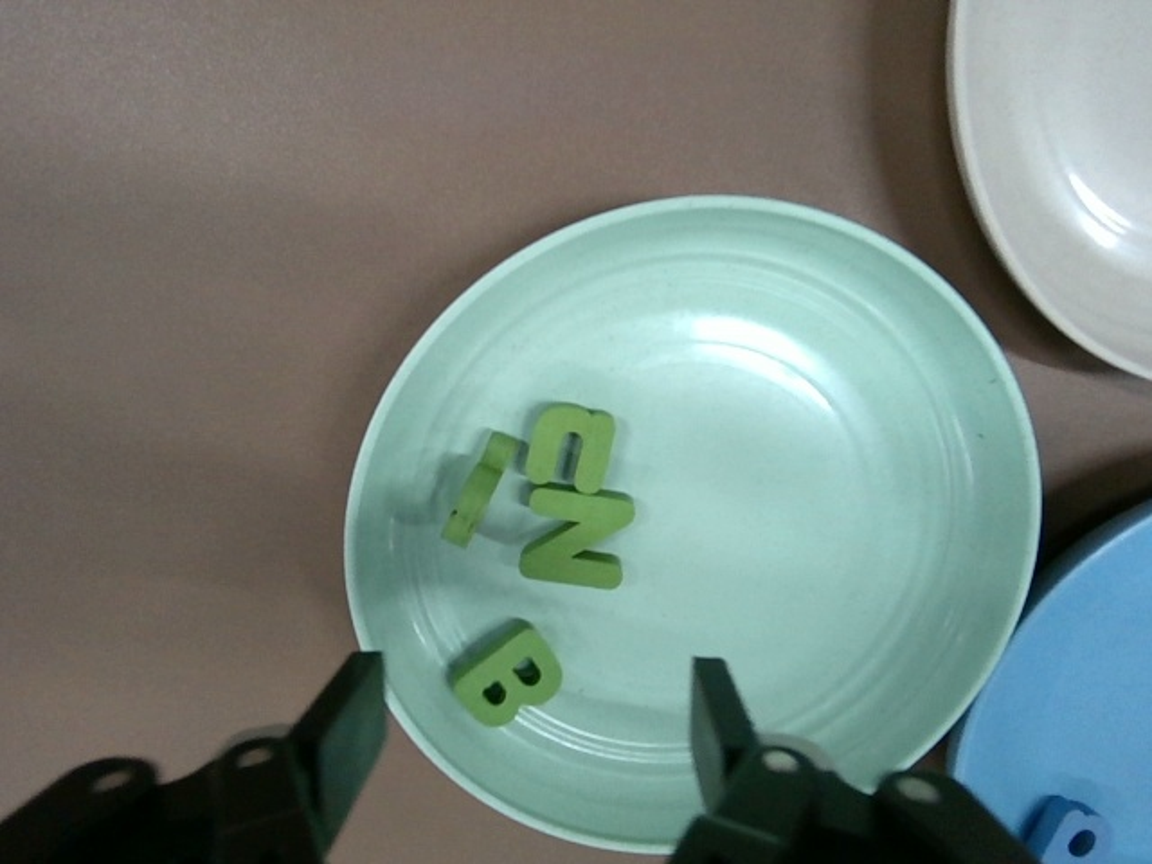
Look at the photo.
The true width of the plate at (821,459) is 19.3 centimeters.
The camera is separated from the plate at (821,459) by 21.0 centimeters.
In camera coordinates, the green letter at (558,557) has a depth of 20.2 centimeters.
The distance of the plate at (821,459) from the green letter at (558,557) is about 8.4 centimeters.
